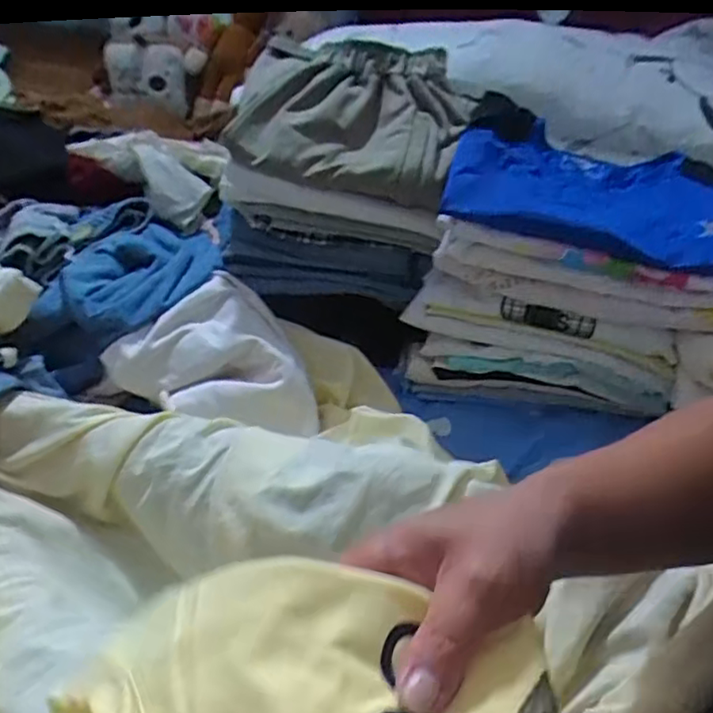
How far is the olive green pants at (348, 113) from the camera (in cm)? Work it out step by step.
Edges: (245, 81), (469, 123)
Real size: about 25.3 cm
Size in pixels = sqrt((469 - 245)^2 + (123 - 81)^2) = 228 px
Focal length: about 620 px
Depth = focal length * real size / size in pixels = 620 * 25.3 / 228 = 68.8 cm
